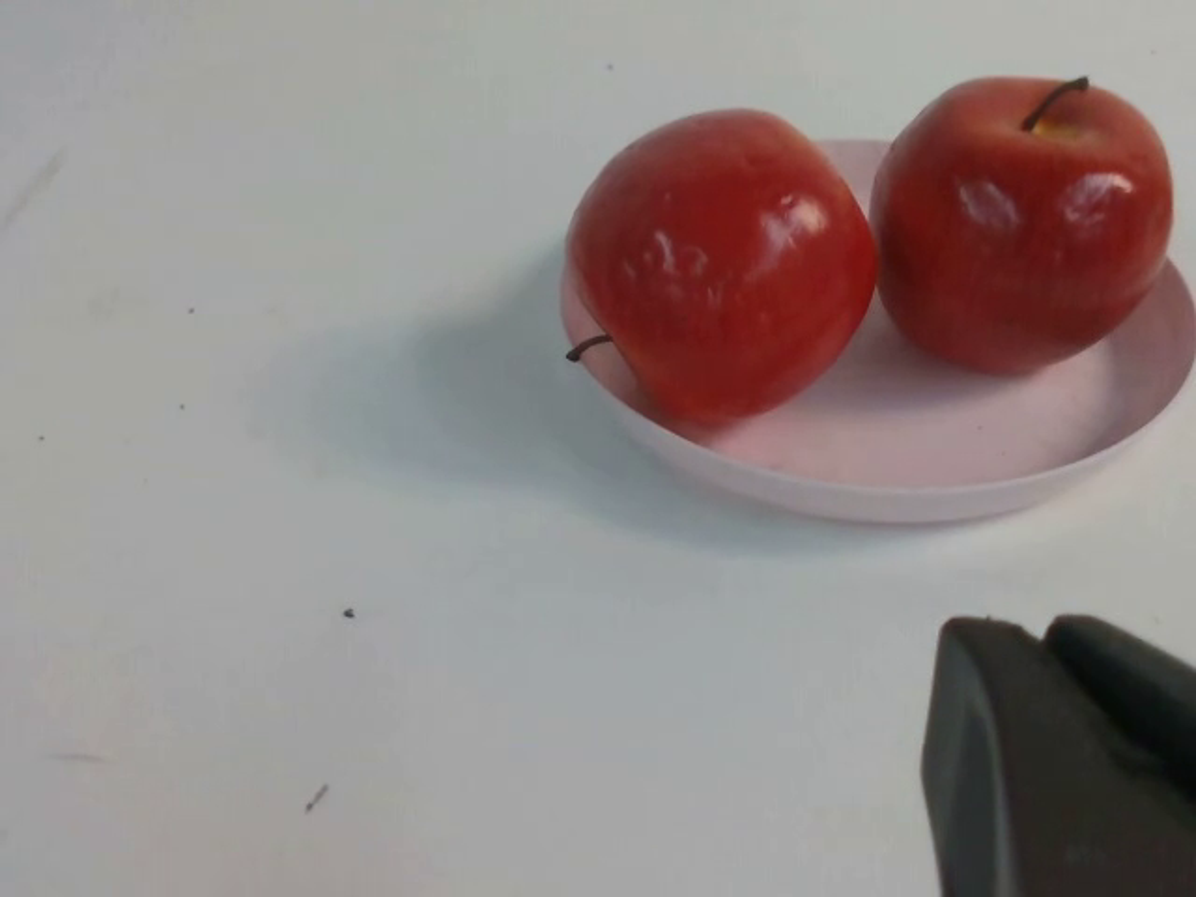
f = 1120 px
Is the apple at [722, 264]'s width under 0.047 m? If it isn't there, say 'absent'. no
